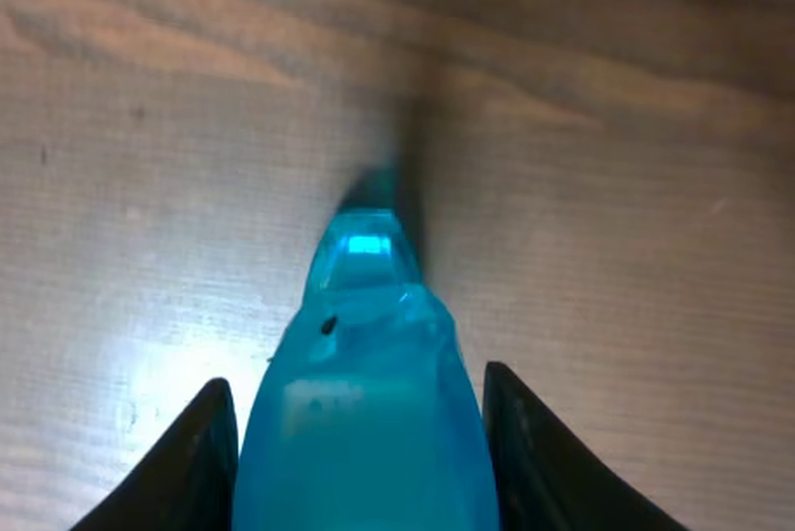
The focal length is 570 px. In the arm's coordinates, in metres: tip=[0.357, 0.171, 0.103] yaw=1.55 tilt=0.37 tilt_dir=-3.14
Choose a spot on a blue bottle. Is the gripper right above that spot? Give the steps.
Blue bottle: pixel (367, 462)
Where the gripper would land: (343, 424)
Offset right in the image: about 0.004 m
Offset up in the image: about 0.006 m (as if seen from straight overhead; perspective puts the point's pixel below the landing spot)
Image right, in the arm's axes = (cos(yaw), sin(yaw)) = (cos(1.55), sin(1.55)) = (0.021, 1.000)
Image up, in the arm's axes = (-sin(yaw), cos(yaw)) = (-1.000, 0.021)
Move = offset right * image right + offset up * image up = 0.004 * (0.021, 1.000) + 0.006 * (-1.000, 0.021) = (-0.006, 0.004) m
Target = tip + move = (0.357, 0.171) + (-0.006, 0.004) = (0.351, 0.175) m
Distance to move = sqrt((-0.006)^2 + 0.004^2) = 0.007 m
Lined up (within 0.02 m)? 0.007 < 0.02, so yes
